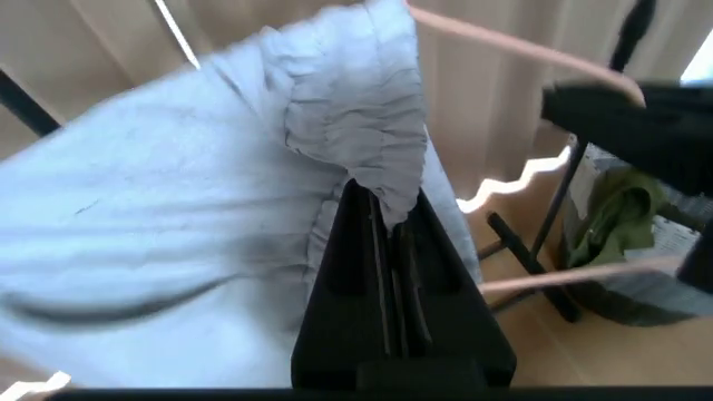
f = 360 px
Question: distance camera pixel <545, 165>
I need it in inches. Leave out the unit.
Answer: 44.4

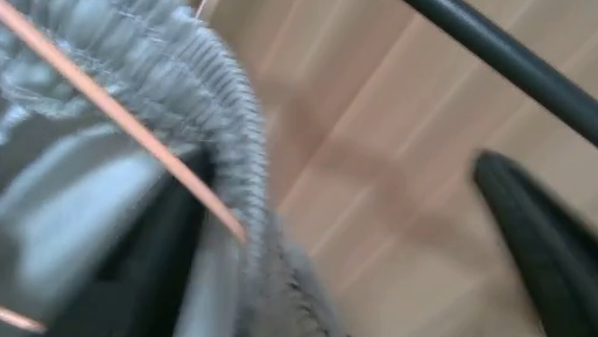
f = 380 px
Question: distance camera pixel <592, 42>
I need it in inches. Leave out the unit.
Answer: 15.5

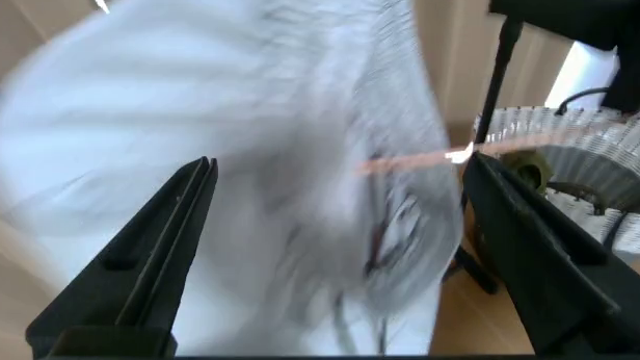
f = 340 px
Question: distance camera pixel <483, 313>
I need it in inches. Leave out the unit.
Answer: 39.1

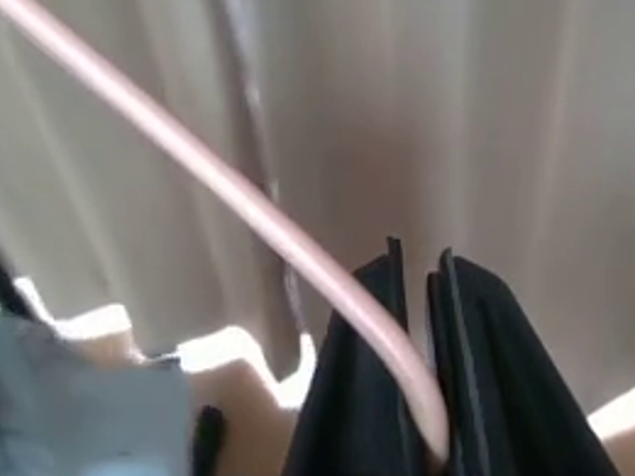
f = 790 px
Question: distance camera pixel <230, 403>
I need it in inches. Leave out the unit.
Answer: 41.8

